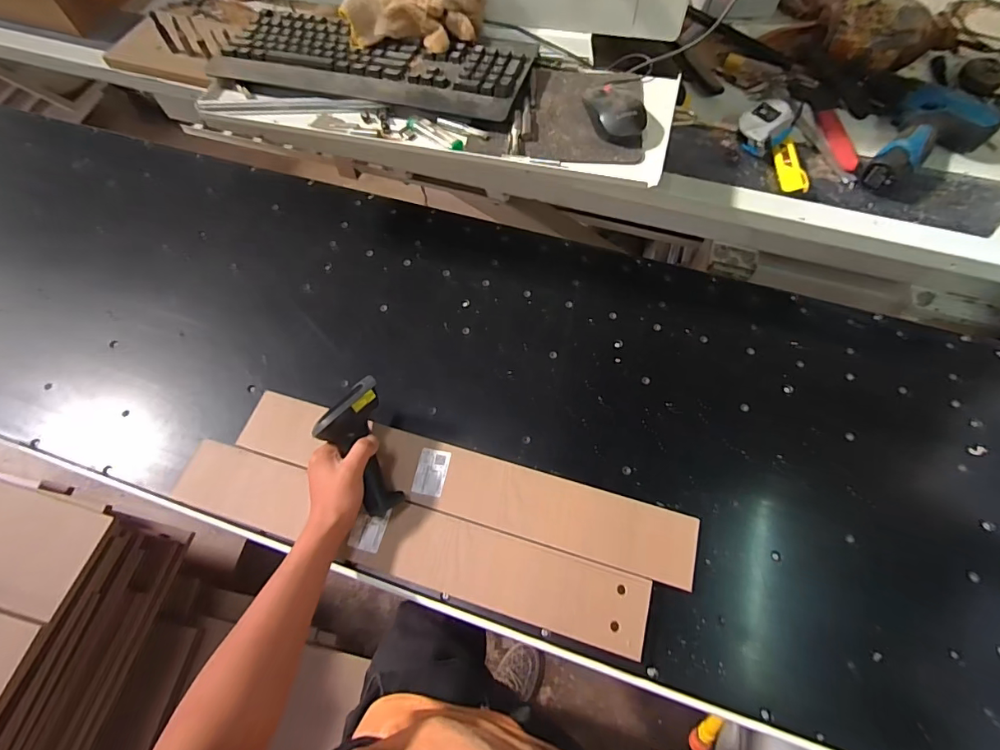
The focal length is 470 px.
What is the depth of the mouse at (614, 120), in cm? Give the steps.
Edge pixels: (587, 115), (647, 115)
Actual size ≈ 7.5 cm
Size in the image = 647 - 587 = 60 px
Depth = focal length × actual size / size in the image = 470 × 7.5 / 60 = 58.8 cm
